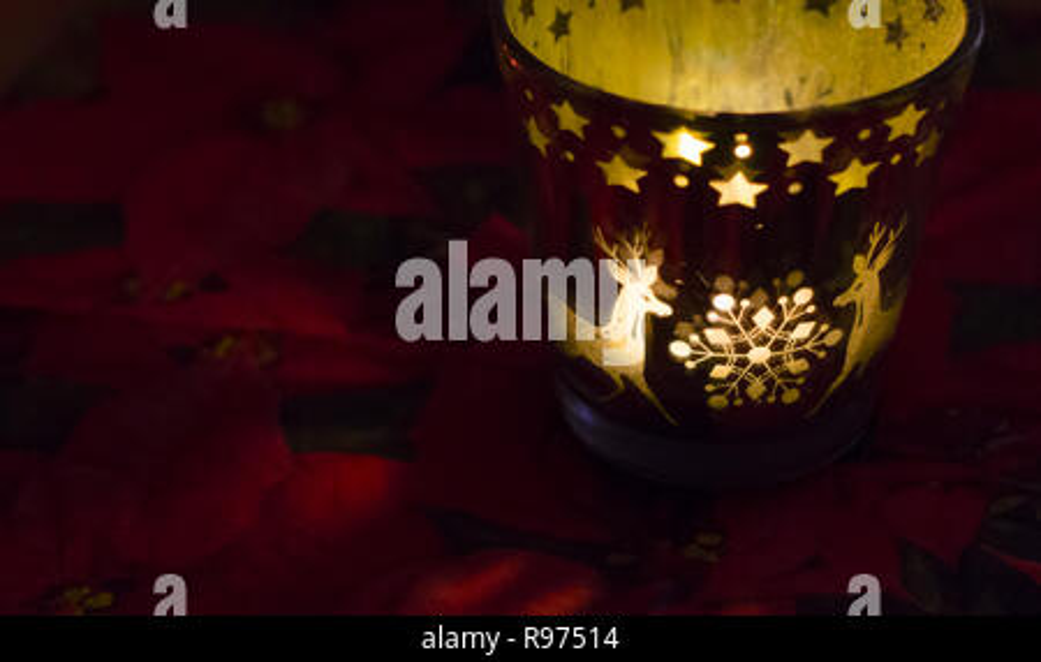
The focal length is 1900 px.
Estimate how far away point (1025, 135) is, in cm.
37.9
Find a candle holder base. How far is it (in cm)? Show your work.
Position in the image: (720, 454)
Endpoints: (579, 438), (866, 440)
Apparent size = sqrt((866 - 579)^2 + (440 - 438)^2) = 287 px
True size: about 4.5 cm
Depth = focal length * true size / apparent size = 1900 * 4.5 / 287 = 29.8 cm
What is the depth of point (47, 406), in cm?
32.2
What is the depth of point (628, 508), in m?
0.300
